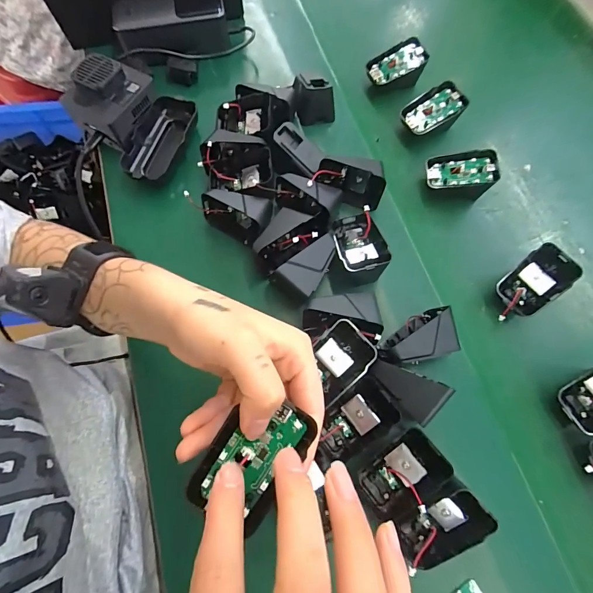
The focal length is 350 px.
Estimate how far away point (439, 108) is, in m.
0.388
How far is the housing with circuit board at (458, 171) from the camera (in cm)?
38.0
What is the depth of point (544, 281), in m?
0.325
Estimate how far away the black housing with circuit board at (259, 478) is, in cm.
18.2
